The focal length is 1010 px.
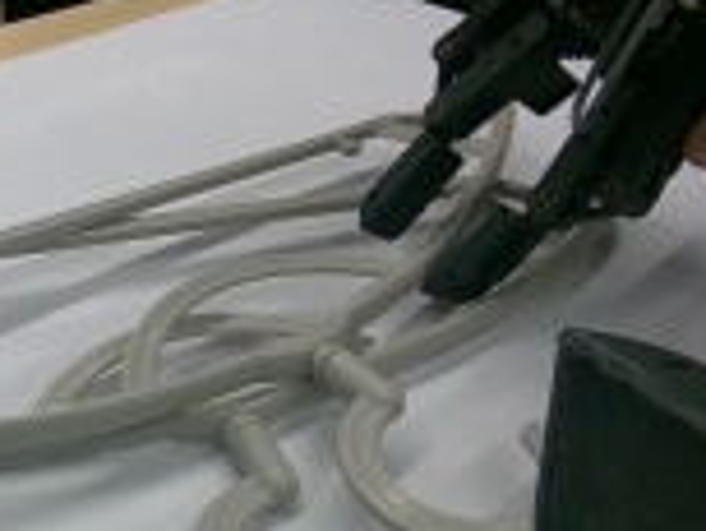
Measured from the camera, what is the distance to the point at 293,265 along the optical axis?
0.374 metres

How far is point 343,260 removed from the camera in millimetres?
385

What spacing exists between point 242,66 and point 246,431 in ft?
1.022

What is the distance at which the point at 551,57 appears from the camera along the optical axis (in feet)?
1.177

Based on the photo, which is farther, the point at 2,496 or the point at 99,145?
the point at 99,145

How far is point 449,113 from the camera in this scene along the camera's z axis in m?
0.369

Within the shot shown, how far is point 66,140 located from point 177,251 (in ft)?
0.356

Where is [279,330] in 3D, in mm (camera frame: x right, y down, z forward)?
(-25, 22, 339)

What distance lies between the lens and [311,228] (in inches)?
16.26

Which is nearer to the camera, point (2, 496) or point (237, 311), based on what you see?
point (2, 496)

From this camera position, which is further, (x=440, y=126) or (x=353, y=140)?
(x=353, y=140)

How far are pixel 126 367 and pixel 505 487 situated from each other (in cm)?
11.7

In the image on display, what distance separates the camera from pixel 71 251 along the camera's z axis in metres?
0.377

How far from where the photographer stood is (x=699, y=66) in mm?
324

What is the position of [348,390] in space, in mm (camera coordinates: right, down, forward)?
(-2, 36, 298)

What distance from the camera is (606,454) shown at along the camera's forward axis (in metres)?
0.099

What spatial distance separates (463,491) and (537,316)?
0.101m

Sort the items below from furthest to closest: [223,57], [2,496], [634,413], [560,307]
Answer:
[223,57] → [560,307] → [2,496] → [634,413]

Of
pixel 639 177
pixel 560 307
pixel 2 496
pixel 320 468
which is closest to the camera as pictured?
pixel 2 496

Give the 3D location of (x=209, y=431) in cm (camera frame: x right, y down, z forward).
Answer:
(-4.2, 4.9, 29.3)

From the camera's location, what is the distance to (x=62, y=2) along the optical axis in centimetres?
158.3

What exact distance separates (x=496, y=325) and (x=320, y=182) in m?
0.116

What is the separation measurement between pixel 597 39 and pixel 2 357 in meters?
0.214
